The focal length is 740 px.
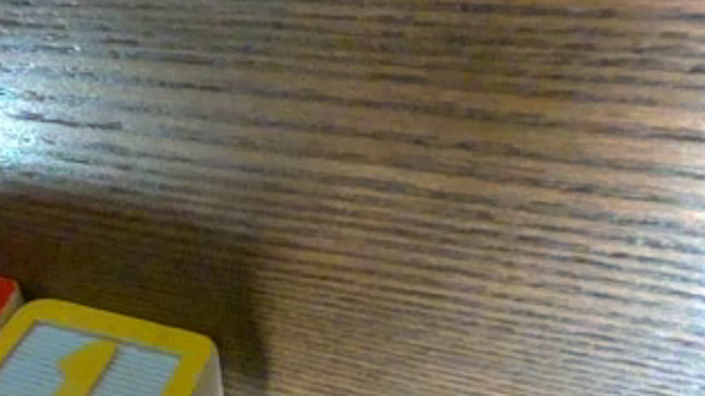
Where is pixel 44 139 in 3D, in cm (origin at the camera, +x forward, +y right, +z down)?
(8.5, -3.8, -0.7)

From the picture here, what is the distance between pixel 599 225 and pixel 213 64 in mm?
40

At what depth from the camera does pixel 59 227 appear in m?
0.09

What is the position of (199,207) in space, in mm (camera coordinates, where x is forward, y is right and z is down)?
(85, -18, 1)

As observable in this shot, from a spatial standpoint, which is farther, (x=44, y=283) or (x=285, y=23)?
(x=44, y=283)

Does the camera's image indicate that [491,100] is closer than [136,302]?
Yes

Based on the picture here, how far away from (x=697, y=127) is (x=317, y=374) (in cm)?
5.3

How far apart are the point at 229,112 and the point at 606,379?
0.05m

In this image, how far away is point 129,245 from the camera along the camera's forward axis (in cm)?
9.1

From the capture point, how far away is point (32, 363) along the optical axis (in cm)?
9.0

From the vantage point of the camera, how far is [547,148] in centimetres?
7.0

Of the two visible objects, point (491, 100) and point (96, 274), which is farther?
point (96, 274)

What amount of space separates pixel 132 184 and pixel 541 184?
4.6 cm

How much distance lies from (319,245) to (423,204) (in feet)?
0.04

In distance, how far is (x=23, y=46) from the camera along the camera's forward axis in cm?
7.8

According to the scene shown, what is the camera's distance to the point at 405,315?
86 millimetres

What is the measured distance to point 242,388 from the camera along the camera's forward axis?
0.331 ft

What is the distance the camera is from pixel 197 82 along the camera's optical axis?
0.07 meters

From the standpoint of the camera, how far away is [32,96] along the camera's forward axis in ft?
0.27

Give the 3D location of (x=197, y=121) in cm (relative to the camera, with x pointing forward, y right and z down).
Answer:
(7.8, -1.7, -0.8)
